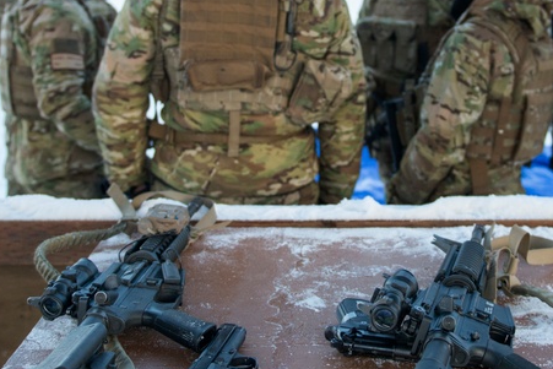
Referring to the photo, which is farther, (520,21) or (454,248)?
(520,21)

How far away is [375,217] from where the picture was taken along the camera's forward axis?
1934mm

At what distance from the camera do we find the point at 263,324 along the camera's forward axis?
144 cm

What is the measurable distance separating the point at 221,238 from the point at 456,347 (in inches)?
31.5

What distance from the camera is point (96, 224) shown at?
1936 mm

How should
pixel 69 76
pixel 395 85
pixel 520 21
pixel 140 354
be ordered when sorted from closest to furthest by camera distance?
pixel 140 354 → pixel 520 21 → pixel 69 76 → pixel 395 85

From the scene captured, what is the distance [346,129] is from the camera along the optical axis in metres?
3.07

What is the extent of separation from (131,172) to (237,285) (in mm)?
1615

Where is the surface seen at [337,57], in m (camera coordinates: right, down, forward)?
(0.25, -0.52, 2.90)

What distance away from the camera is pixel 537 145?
118 inches

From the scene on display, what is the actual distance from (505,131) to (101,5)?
7.37 ft

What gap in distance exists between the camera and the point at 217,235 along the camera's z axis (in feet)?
6.12

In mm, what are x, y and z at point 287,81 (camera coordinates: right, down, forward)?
(46, -416, 2874)

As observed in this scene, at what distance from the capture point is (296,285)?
1.59 meters

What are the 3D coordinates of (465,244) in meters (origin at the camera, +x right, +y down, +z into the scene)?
(0.41, 0.13, 1.53)

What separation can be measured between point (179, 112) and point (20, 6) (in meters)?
1.13

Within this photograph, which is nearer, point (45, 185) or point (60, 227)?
point (60, 227)

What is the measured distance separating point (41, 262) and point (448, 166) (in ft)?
5.79

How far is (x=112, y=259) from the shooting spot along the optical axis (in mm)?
1707

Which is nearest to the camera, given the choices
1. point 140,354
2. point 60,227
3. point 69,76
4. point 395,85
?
point 140,354

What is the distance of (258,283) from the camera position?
5.26ft

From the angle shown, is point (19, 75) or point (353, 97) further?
point (19, 75)

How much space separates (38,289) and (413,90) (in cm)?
212
